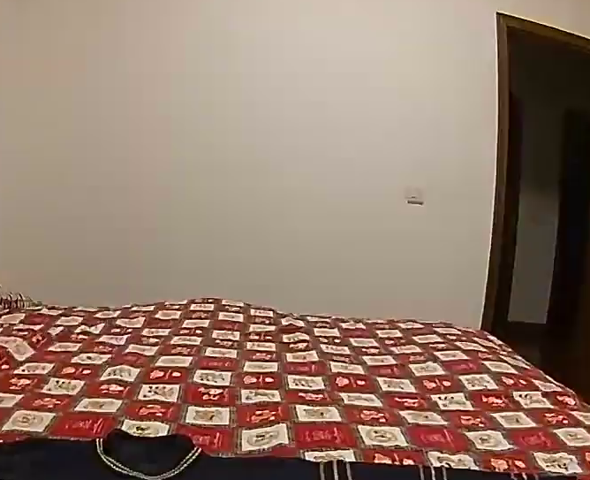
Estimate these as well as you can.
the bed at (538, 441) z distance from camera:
0.83 m
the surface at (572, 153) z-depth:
4.06 m
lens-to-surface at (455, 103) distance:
2.59 m
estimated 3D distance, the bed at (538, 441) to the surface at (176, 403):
0.65 m
